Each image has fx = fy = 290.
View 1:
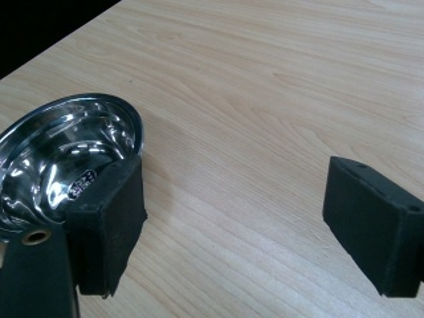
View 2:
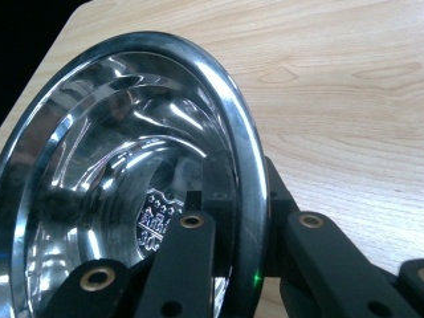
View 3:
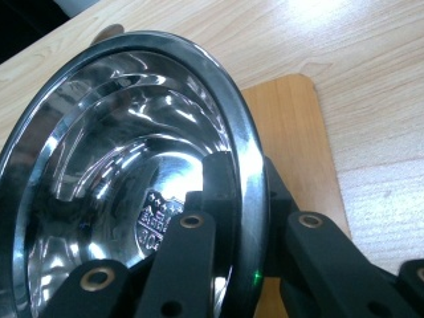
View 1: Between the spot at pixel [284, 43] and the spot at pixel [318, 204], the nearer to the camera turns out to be the spot at pixel [318, 204].
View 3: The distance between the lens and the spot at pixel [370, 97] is 0.15 m.
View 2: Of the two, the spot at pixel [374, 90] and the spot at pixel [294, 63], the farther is the spot at pixel [294, 63].
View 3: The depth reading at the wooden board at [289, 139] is 0.15 m.
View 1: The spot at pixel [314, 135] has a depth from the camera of 0.25 m.
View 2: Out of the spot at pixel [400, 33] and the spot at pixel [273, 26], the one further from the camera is the spot at pixel [273, 26].
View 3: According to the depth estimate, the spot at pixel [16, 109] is 0.32 m from the camera.
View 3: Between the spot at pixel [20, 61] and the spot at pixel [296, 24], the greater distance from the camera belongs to the spot at pixel [20, 61].
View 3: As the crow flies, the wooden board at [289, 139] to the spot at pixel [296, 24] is 0.08 m.
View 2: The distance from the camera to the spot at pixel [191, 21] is 0.32 m.
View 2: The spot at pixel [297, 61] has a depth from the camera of 0.22 m.
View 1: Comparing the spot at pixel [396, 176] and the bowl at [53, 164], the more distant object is the bowl at [53, 164].
